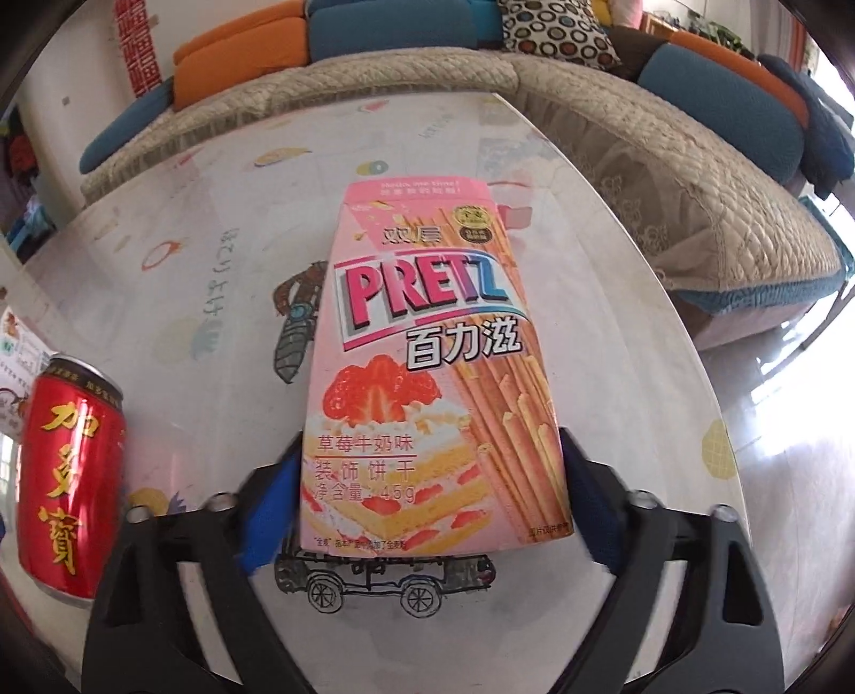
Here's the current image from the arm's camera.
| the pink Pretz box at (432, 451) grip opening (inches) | 3.1 |
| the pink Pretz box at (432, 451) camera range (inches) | 3.7 |
